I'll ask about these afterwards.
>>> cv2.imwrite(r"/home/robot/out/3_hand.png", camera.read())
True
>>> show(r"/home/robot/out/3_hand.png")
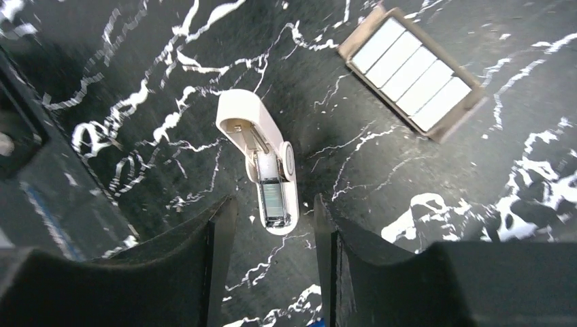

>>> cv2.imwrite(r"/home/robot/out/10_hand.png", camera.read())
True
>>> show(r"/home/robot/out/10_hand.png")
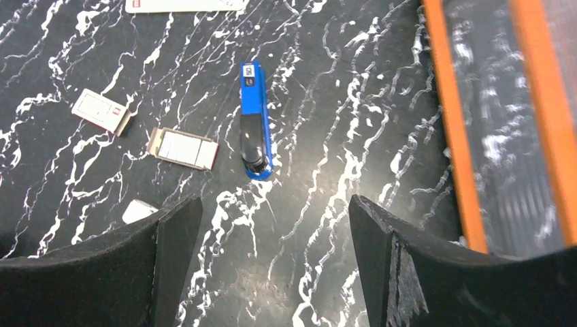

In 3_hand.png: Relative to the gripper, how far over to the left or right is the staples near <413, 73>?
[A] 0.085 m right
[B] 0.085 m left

[A]

